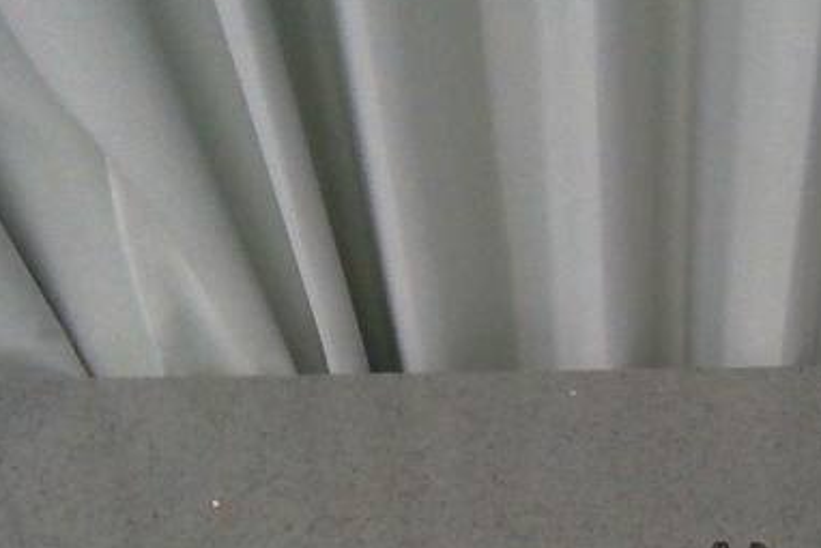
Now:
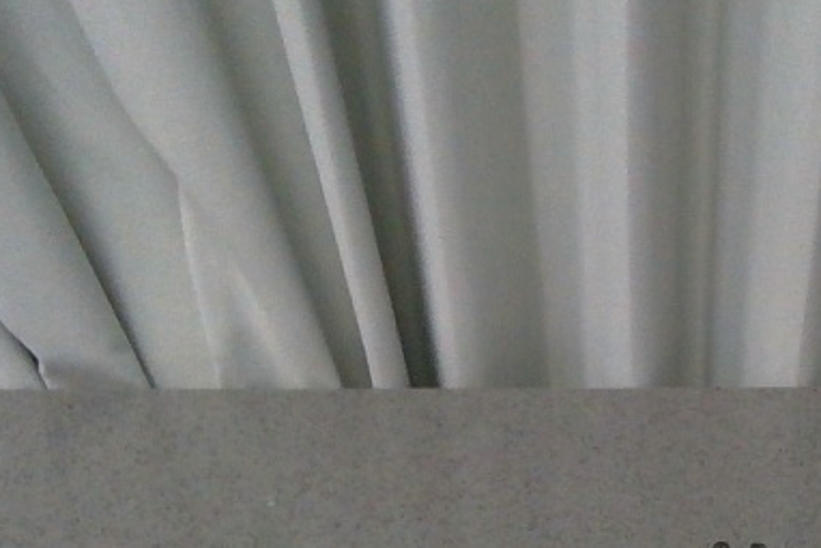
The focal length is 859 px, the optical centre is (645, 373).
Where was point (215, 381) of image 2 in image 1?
[158, 369]
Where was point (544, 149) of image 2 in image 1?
[508, 114]
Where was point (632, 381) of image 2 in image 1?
[607, 362]
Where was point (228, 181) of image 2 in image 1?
[160, 153]
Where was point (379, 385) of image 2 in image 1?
[336, 370]
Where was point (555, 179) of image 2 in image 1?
[520, 147]
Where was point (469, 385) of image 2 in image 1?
[433, 369]
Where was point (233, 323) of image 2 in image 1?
[175, 307]
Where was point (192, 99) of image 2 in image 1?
[113, 62]
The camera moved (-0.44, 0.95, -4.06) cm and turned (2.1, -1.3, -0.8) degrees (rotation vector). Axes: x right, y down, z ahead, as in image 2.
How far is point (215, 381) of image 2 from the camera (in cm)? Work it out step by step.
Same point in image 1: (158, 369)
Lens distortion: small
With the camera's turn undone = (158, 369) rotated by (-2.1, 1.3, 0.8) degrees = (183, 394)
Shift in x = 183 - 215 = -32 px
Pixels from centre = 183 - 645 = -462 px
Depth = (focal length * move right - pixels from centre * move ahead) / shift = (859 * (-0.44) - (-462) * (-4.06)) / (-32) = (-377.96 - 1875.72) / (-32) = -2253.68 / (-32) = 70.4 cm
